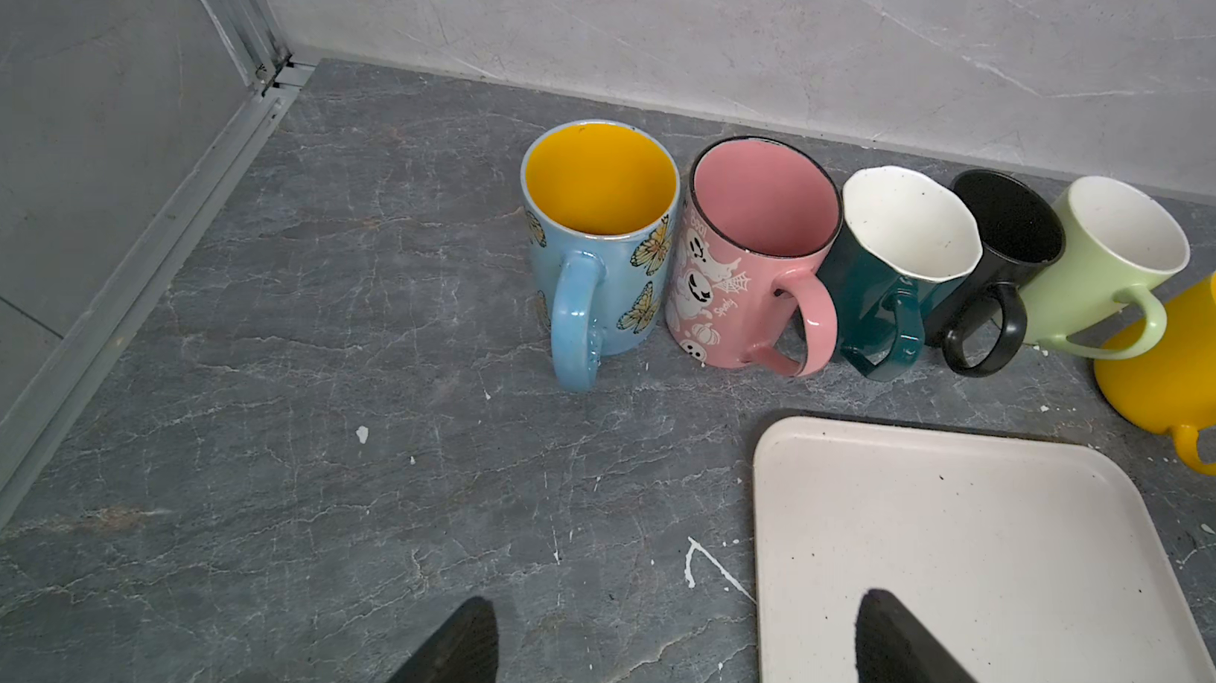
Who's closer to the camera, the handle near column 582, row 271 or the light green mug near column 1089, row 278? handle
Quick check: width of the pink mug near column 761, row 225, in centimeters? 7.7
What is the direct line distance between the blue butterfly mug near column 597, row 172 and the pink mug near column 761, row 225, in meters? 0.110
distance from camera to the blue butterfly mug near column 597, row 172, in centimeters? 30.3
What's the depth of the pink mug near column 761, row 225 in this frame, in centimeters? 33.1
